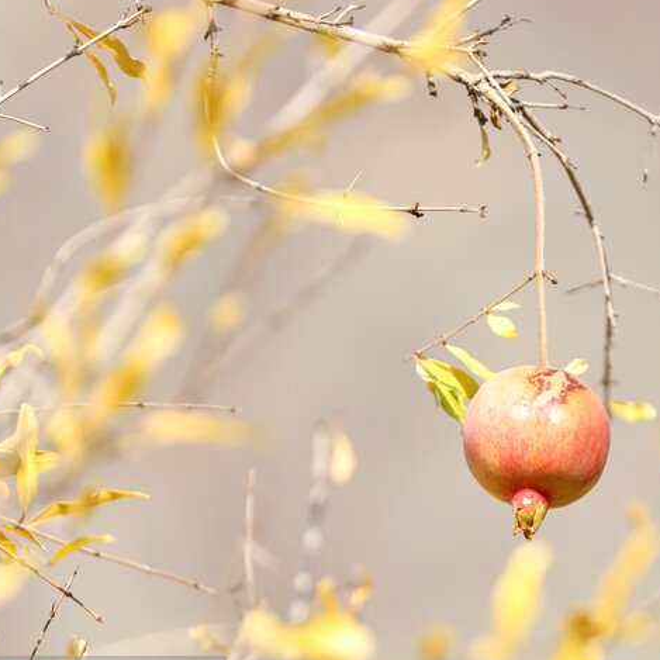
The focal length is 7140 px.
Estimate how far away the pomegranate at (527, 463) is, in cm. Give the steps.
Endpoints: (490, 377), (583, 497)
Actual size ≈ 7.5 cm
Size in the image = √((583 - 490)² + (497 - 377)²) = 152 px
Distance from the camera = focal length · actual size / size in the image = 7140 · 7.5 / 152 = 352.3 cm
